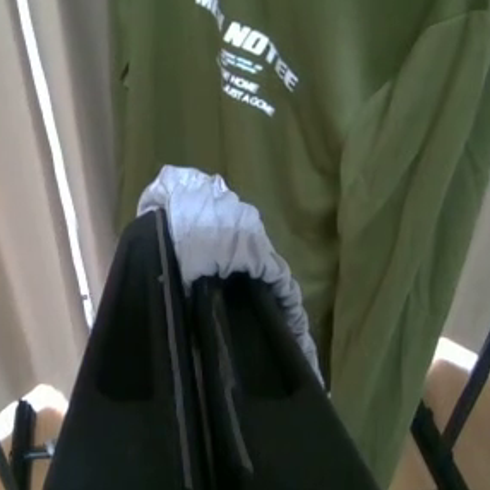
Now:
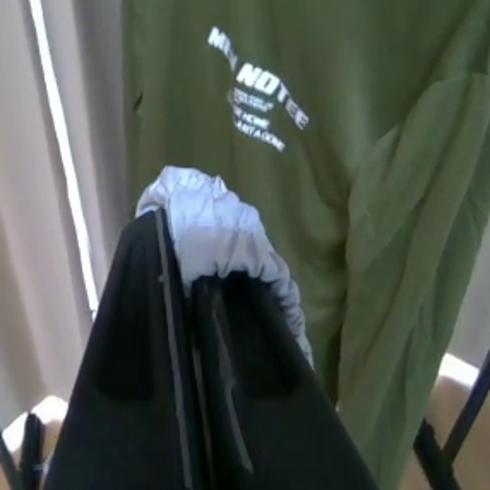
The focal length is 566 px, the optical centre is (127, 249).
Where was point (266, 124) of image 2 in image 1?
[255, 87]
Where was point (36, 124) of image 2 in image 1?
[18, 96]
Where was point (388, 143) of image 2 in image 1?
[381, 98]
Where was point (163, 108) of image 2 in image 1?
[149, 77]
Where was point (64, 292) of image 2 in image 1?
[52, 273]
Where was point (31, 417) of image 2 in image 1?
[22, 404]
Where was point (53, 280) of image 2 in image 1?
[41, 262]
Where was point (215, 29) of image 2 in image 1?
out of view
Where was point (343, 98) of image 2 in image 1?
[334, 52]
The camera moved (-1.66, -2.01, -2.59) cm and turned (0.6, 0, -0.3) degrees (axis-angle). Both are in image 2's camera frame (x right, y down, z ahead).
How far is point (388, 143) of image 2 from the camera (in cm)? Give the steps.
Match in image 1: (381, 98)
Lens distortion: small
Without the rotation = (381, 98) rotated by (-0.6, 0, 0.3) degrees = (381, 106)
Disparity in y = 106 − 143 = -37 px
Pixels from centre = 106 − 249 = -143 px
Depth = (focal length × move down − pixels from centre × move ahead) / disparity = (566 × (-2.01) − (-143) × (-2.59)) / (-37) = (-1137.66 − 370.37) / (-37) = -1508.03 / (-37) = 40.8 cm
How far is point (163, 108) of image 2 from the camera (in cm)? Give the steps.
Match in image 1: (149, 77)
Lens distortion: small
Without the rotation = (149, 77) rotated by (-0.6, 0, 0.3) degrees = (150, 84)
Disparity in y = 84 − 108 = -24 px
Pixels from centre = 84 − 249 = -165 px
Depth = (focal length × move down − pixels from centre × move ahead) / disparity = (566 × (-2.01) − (-165) × (-2.59)) / (-24) = (-1137.66 − 427.35) / (-24) = -1565.01 / (-24) = 65.2 cm
